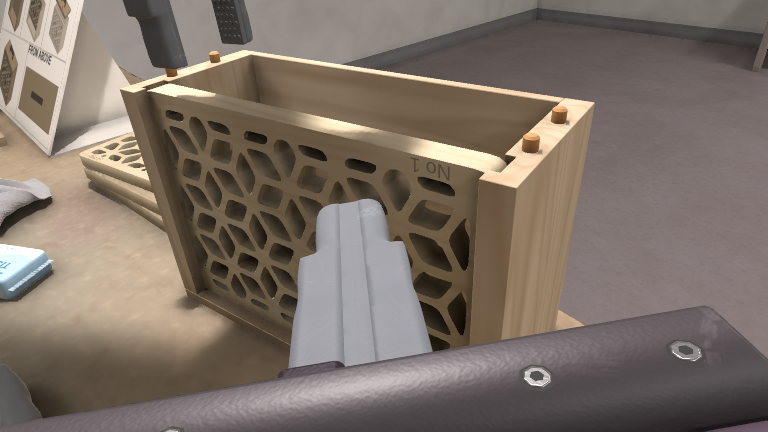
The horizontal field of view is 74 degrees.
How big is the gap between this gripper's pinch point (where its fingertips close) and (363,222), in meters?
0.020

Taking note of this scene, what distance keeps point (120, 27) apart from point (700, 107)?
3.023 metres

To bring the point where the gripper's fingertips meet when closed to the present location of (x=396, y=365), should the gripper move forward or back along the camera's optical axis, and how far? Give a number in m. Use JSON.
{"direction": "back", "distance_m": 0.088}

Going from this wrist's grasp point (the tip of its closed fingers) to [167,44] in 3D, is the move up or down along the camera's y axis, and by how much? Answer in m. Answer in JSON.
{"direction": "up", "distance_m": 0.098}

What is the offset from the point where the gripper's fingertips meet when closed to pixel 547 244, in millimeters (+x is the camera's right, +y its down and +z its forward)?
(105, 12, 134)

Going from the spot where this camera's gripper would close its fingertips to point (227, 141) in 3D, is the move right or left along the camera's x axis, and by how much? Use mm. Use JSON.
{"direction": "left", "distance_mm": 95}

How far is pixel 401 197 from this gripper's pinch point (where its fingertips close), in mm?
126

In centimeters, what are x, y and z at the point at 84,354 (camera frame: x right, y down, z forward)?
(-24.5, 11.3, 41.8)

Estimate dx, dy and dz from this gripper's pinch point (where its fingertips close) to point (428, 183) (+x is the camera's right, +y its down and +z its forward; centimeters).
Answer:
(3.3, -2.1, 10.2)

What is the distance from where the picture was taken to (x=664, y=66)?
134.39 inches

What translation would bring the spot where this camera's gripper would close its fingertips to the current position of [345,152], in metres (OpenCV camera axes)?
(-0.012, -0.039, 0.119)

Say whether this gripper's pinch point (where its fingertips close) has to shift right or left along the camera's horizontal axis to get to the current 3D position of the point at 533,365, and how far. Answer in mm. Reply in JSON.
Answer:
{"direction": "right", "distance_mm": 31}

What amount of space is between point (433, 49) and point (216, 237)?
152.78 inches

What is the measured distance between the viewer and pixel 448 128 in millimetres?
359

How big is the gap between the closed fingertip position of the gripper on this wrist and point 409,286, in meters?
0.053

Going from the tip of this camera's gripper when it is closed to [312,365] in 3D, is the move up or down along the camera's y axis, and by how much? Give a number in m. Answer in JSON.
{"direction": "down", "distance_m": 0.022}

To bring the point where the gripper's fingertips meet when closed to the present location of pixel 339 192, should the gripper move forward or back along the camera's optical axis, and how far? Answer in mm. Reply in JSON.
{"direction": "forward", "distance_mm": 153}

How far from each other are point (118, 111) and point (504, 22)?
13.878ft

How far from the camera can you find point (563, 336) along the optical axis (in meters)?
0.076

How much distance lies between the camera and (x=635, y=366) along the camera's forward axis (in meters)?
0.069
